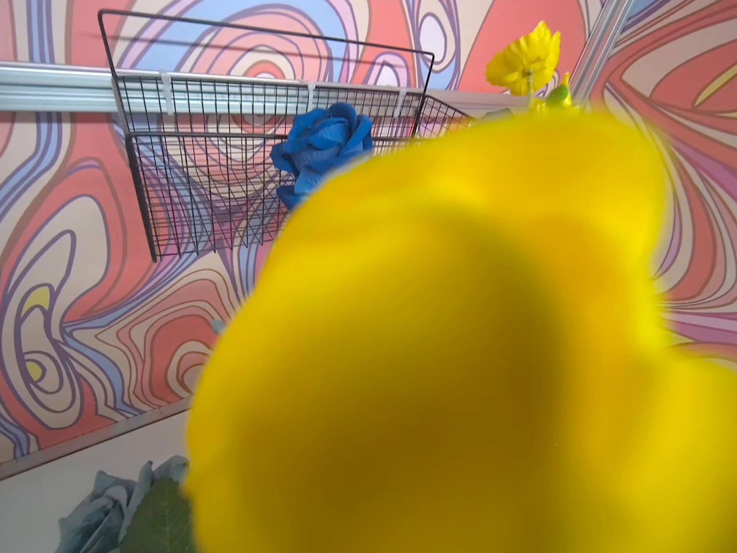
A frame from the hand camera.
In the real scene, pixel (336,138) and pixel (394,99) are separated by 289 mm, point to point.
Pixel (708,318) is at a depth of 606 mm.
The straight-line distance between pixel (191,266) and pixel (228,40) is 269 mm.
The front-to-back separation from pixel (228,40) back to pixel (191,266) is 102 mm.
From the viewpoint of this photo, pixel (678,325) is 641 mm away.
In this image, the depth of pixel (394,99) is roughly 444 mm.
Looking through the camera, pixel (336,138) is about 198 mm away.
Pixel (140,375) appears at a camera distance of 484 mm.
